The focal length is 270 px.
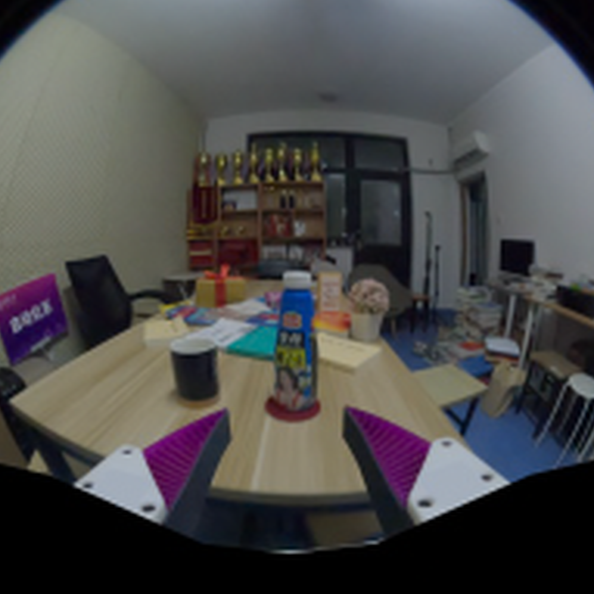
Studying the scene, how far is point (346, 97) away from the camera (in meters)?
2.81

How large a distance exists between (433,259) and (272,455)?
4.00 meters

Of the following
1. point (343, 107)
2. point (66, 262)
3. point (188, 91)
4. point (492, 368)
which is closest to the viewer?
point (66, 262)

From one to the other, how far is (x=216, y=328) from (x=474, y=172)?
3.73m

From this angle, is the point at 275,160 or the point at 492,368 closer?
the point at 492,368

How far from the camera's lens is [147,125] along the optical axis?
1983 millimetres

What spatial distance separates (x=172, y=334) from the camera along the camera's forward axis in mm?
714

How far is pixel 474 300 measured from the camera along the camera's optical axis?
2099 mm

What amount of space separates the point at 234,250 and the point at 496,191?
3.39 metres

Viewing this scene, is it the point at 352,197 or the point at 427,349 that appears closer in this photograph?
the point at 427,349

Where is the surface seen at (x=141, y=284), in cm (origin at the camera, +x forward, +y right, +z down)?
(240.6, -155.4, -13.7)

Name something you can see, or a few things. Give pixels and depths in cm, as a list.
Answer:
- dark cup [197, 368]: 39.5 cm
- bottle [297, 346]: 38.7 cm
- wooden table [129, 396]: 40.4 cm

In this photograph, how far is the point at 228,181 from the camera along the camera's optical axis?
3315 mm

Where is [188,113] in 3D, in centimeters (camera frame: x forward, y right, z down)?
(271.8, -139.6, -241.6)

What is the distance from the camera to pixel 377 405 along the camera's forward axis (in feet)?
1.39

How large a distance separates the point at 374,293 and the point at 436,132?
4.12 meters

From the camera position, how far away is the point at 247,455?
305 millimetres

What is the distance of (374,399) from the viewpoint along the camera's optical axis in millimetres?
445
